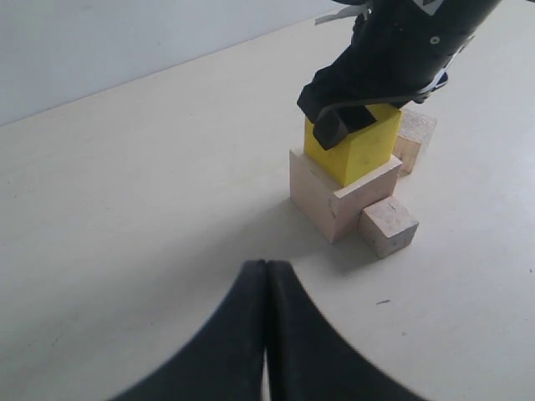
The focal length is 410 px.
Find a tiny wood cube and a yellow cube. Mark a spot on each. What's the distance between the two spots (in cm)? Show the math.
Tiny wood cube: pixel (387, 225), depth ≈ 40.2 cm
Yellow cube: pixel (366, 148), depth ≈ 35.4 cm
Offset in the image plane ≈ 7.9 cm
Depth offset = 40.2 − 35.4 = 4.8 cm
Distance = √(offset in the image plane² + depth offset²) = √(7.9² + 4.8²) = 9.2 cm
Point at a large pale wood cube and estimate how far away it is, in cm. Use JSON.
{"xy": [333, 206], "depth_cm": 39.1}
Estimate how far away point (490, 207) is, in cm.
45.8
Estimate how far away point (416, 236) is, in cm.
43.8
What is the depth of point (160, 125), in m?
0.571
